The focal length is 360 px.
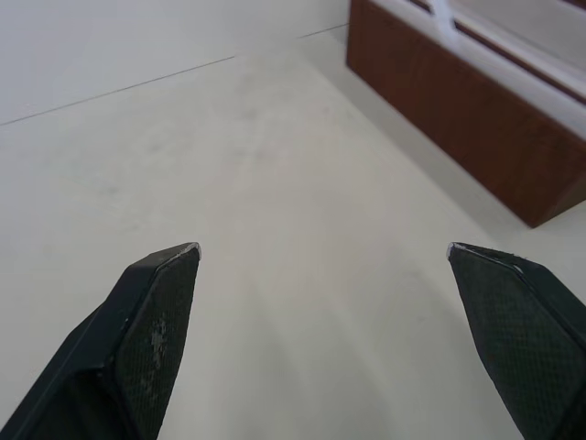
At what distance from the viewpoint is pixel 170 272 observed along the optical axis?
7.9cm

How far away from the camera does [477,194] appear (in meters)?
0.189

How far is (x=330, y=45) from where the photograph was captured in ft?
0.934

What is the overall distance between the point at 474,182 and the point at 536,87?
57 mm

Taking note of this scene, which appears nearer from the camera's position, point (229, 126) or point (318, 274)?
point (318, 274)

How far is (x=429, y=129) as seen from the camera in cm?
21.3

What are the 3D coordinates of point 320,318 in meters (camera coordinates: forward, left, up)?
(0.150, -0.011, -0.041)

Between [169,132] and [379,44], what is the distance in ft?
0.466

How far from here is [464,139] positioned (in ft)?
0.630

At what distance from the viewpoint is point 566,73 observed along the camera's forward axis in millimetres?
175

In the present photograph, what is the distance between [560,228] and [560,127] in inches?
2.06

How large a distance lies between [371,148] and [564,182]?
9.6 centimetres

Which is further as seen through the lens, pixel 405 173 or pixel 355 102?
pixel 355 102

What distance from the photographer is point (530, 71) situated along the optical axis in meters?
0.154

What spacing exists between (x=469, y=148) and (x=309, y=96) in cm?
10.9

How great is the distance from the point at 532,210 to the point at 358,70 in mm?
145

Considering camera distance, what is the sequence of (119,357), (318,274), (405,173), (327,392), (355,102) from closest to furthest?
(119,357) < (327,392) < (318,274) < (405,173) < (355,102)

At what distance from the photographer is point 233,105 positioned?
9.55 inches

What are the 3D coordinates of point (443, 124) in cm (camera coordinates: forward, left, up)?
(20.2, -8.4, 5.3)

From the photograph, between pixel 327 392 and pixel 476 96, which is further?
pixel 476 96

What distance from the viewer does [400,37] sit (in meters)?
0.204

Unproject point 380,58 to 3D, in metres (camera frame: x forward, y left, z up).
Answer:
(0.227, -0.054, 0.101)

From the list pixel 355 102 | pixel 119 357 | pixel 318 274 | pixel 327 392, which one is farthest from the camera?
pixel 355 102
